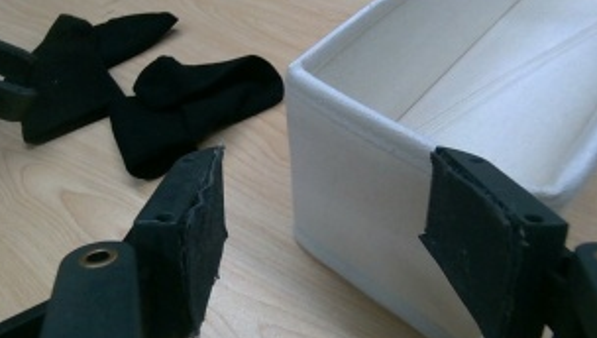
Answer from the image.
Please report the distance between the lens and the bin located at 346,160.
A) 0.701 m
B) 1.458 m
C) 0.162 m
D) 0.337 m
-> C
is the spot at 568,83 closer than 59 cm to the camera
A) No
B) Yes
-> B
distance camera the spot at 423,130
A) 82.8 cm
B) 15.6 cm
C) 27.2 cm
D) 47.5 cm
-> C
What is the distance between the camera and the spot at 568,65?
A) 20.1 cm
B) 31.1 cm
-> B
